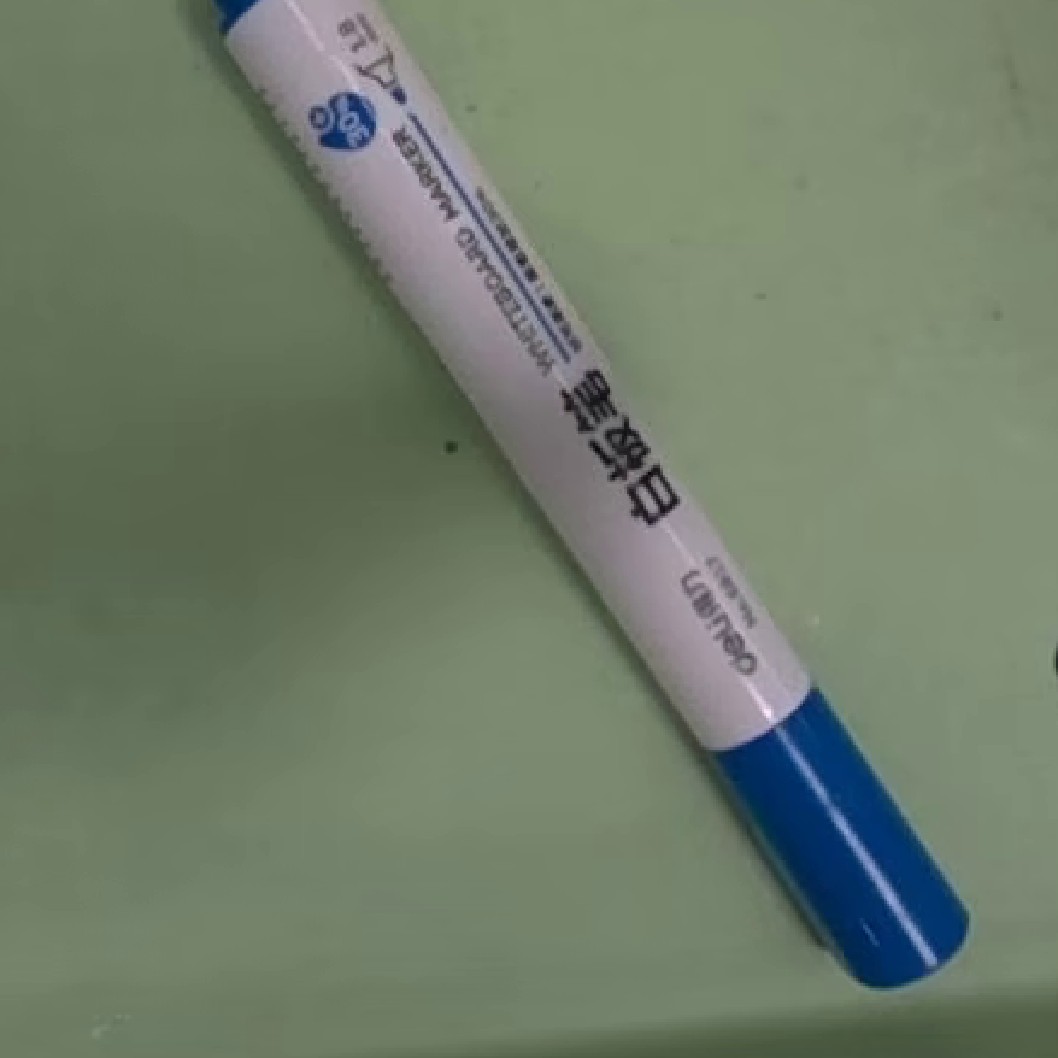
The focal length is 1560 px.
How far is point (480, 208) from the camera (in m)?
0.17
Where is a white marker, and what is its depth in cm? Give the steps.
Pixel: (545, 418)
Endpoints: (526, 489), (633, 418)
Size in pixels = √((633 − 526)² + (489 − 418)²) = 128 px
True size ≈ 1.4 cm
Distance from the camera = focal length × true size ÷ size in pixels = 1560 × 1.4 ÷ 128 = 17.1 cm
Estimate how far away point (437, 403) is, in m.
0.19
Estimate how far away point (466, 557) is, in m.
0.19
